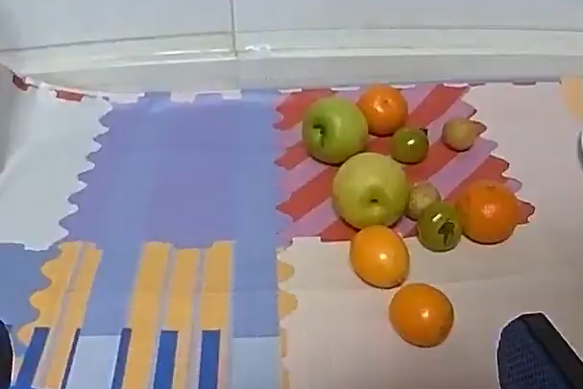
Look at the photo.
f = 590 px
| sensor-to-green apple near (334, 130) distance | 0.421 m. |
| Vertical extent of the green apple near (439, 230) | 0.024 m. |
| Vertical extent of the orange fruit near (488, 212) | 0.030 m. |
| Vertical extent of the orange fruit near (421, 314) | 0.026 m. |
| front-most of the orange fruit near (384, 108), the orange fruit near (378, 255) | The orange fruit near (378, 255). |
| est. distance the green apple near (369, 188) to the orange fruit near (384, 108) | 0.122 m. |
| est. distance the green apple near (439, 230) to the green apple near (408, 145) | 0.098 m. |
